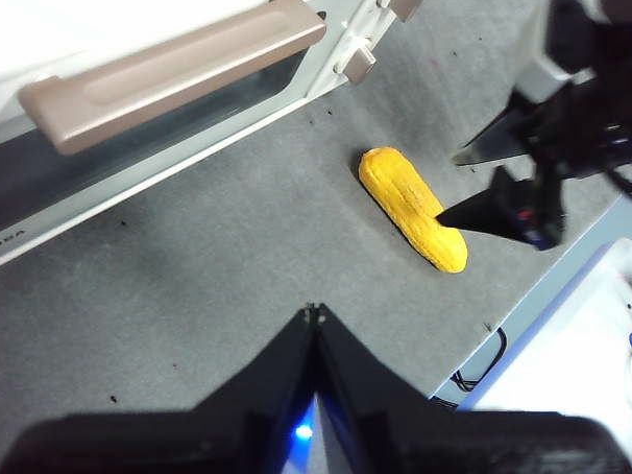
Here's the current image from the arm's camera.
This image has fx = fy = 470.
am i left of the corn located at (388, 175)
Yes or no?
Yes
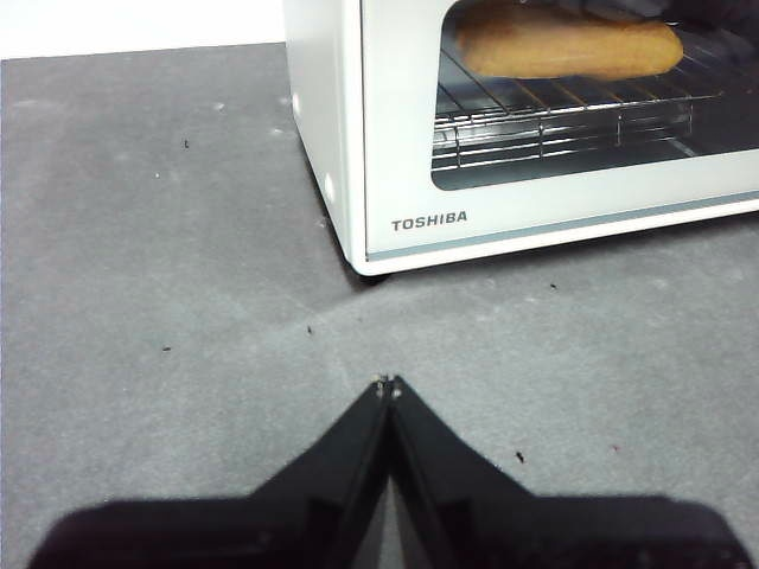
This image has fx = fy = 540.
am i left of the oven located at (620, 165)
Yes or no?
Yes
